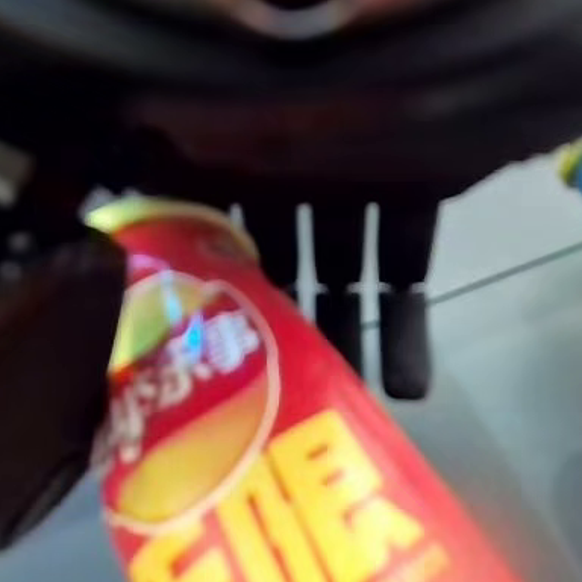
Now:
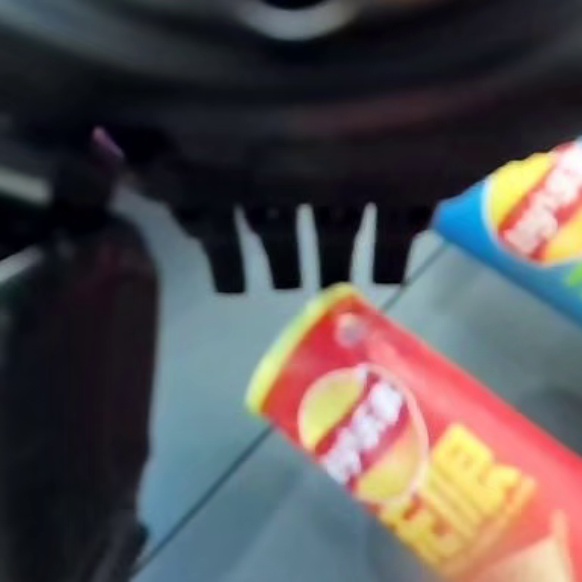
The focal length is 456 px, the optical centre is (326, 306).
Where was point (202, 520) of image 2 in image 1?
hidden
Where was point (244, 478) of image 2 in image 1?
hidden
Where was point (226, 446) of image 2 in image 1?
hidden
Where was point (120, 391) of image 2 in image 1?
on the gripper
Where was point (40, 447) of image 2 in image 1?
on the gripper
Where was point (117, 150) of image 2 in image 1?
on the gripper
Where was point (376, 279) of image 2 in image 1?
on the gripper
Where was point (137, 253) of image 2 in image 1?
on the gripper
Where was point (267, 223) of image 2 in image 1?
on the gripper
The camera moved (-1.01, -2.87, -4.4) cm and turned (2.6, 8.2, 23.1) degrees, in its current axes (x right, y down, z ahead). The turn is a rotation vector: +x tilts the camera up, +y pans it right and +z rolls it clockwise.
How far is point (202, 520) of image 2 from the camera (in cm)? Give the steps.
In image 1: hidden, so can't triangulate
Depth ≈ 26.6 cm
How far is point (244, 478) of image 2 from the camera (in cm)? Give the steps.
In image 1: hidden, so can't triangulate
Depth ≈ 27.8 cm
